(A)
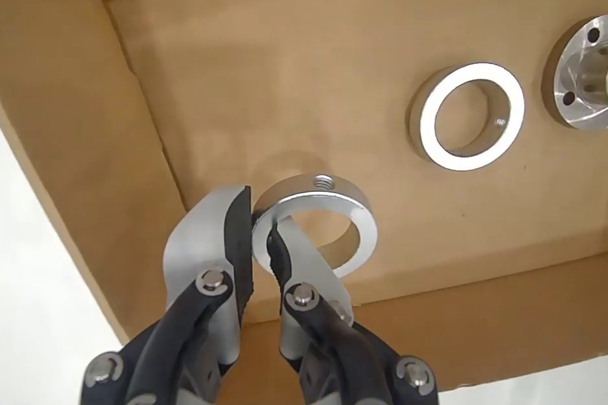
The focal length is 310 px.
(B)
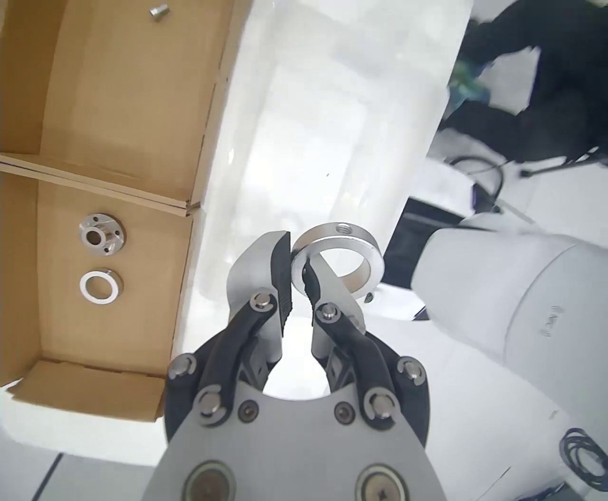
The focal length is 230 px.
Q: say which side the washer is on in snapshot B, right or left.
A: left
